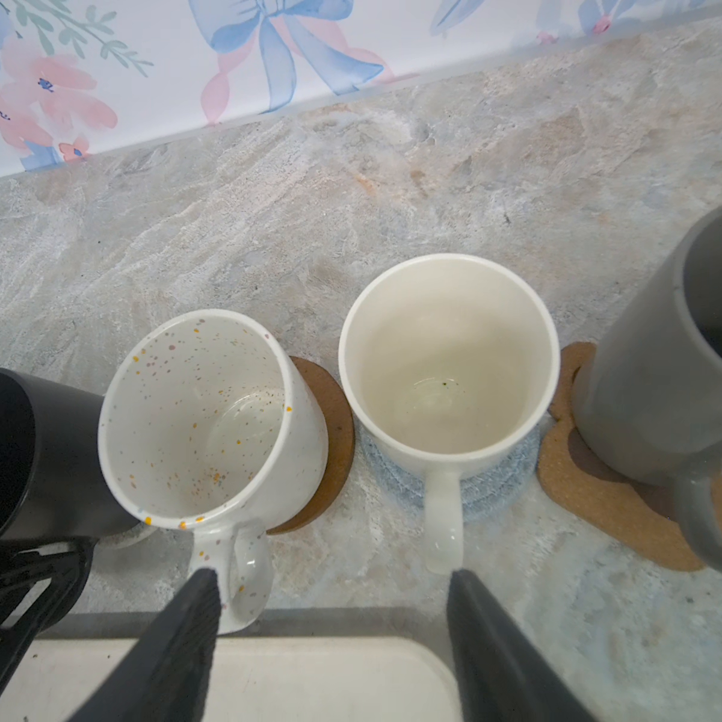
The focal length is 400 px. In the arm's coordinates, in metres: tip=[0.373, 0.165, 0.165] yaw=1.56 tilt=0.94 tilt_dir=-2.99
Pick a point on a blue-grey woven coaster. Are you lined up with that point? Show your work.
Blue-grey woven coaster: pixel (505, 482)
Going straight down, the gripper lands at: (386, 581)
Offset right in the image ≈ 0.070 m
Offset up in the image ≈ 0.046 m
Image right, in the arm's axes = (cos(yaw), sin(yaw)) = (cos(1.56), sin(1.56)) = (0.011, 1.000)
Image up, in the arm's axes = (-sin(yaw), cos(yaw)) = (-1.000, 0.011)
Move = offset right × image right + offset up × image up = 0.070 × (0.011, 1.000) + 0.046 × (-1.000, 0.011) = (-0.045, 0.071) m
New position = tip + move = (0.373, 0.165) + (-0.045, 0.071) = (0.328, 0.236) m
Distance to move = √((-0.045)² + 0.071²) = 0.084 m
Lined up (within 0.02 m)? 0.084 ≥ 0.02, so no
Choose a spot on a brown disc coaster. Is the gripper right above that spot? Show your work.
Brown disc coaster: pixel (337, 438)
Going straight down, the gripper lands at: (386, 581)
Offset right in the image ≈ -0.025 m
Offset up in the image ≈ 0.074 m
Image right, in the arm's axes = (cos(yaw), sin(yaw)) = (cos(1.56), sin(1.56)) = (0.011, 1.000)
Image up, in the arm's axes = (-sin(yaw), cos(yaw)) = (-1.000, 0.011)
Move = offset right × image right + offset up × image up = -0.025 × (0.011, 1.000) + 0.074 × (-1.000, 0.011) = (-0.074, -0.024) m
New position = tip + move = (0.373, 0.165) + (-0.074, -0.024) = (0.299, 0.141) m
Distance to move = √((-0.074)² + (-0.024)²) = 0.078 m
Lined up (within 0.02 m)? 0.078 ≥ 0.02, so no
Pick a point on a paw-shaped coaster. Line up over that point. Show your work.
Paw-shaped coaster: pixel (616, 500)
Going straight down, the gripper lands at: (386, 581)
Offset right in the image ≈ 0.124 m
Offset up in the image ≈ 0.034 m
Image right, in the arm's axes = (cos(yaw), sin(yaw)) = (cos(1.56), sin(1.56)) = (0.011, 1.000)
Image up, in the arm's axes = (-sin(yaw), cos(yaw)) = (-1.000, 0.011)
Move = offset right × image right + offset up × image up = 0.124 × (0.011, 1.000) + 0.034 × (-1.000, 0.011) = (-0.033, 0.124) m
New position = tip + move = (0.373, 0.165) + (-0.033, 0.124) = (0.340, 0.289) m
Distance to move = √((-0.033)² + 0.124²) = 0.128 m
Lined up before moving (within 0.02 m)? 0.128 ≥ 0.02, so no
